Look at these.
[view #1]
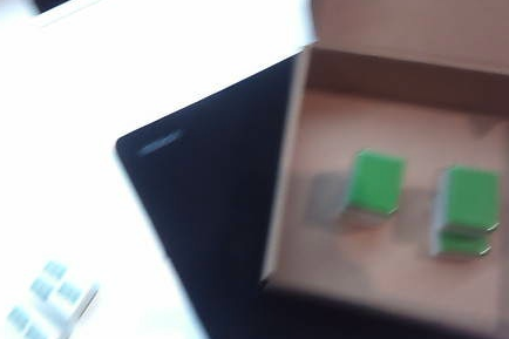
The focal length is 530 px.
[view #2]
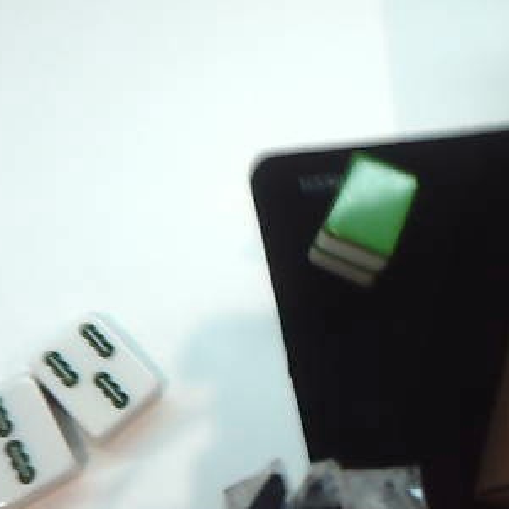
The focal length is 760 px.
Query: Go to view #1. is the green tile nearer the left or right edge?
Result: Right
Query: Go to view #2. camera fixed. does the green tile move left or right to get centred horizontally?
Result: Left
